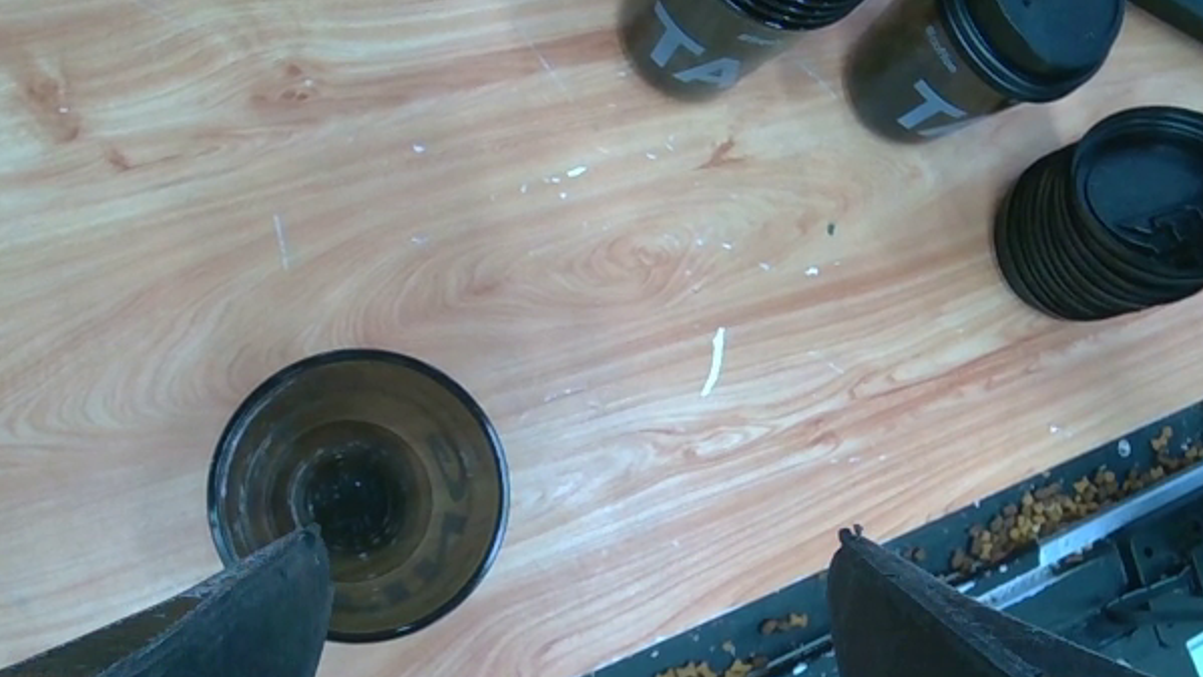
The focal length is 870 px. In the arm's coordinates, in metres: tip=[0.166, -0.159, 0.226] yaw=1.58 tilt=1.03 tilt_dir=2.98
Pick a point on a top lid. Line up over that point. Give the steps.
Top lid: pixel (1047, 5)
Where the gripper would land: (460, 550)
Offset right in the image ≈ 0.230 m
Offset up in the image ≈ 0.225 m
Image right, in the arm's axes = (cos(yaw), sin(yaw)) = (cos(1.58), sin(1.58)) = (-0.009, 1.000)
Image up, in the arm's axes = (-sin(yaw), cos(yaw)) = (-1.000, -0.009)
Move = offset right × image right + offset up × image up = 0.230 × (-0.009, 1.000) + 0.225 × (-1.000, -0.009) = (-0.227, 0.228) m
New position = tip + move = (0.166, -0.159) + (-0.227, 0.228) = (-0.061, 0.069) m
Length of the move = √((-0.227)² + 0.228²) = 0.322 m
Lined up before moving (within 0.02 m)? 0.322 ≥ 0.02, so no
